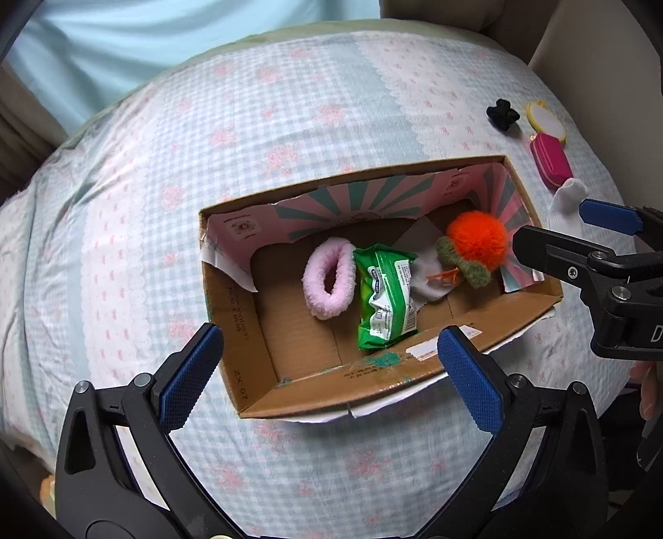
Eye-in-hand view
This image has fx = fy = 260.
The real-world distance between the point at [494, 194] and the point at [291, 224] is approximately 0.235 meters.
The distance from the point at [231, 375] to the point at [487, 124] is 0.508 meters.
From the lens, the point at [487, 124] is about 0.348 meters away.
